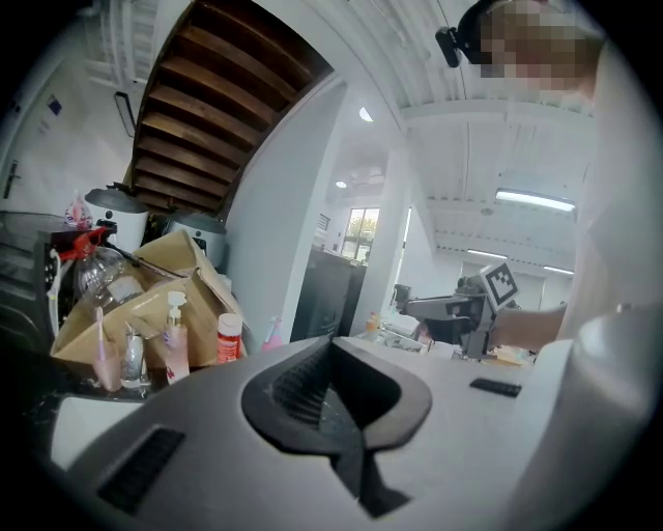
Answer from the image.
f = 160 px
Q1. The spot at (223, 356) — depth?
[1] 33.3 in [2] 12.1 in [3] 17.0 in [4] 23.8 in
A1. 2

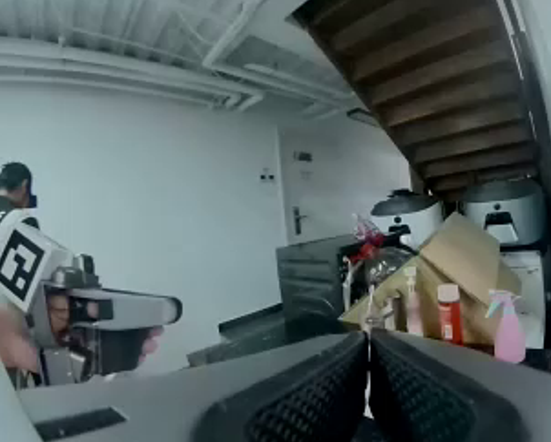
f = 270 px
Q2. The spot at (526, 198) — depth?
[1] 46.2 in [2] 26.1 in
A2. 1

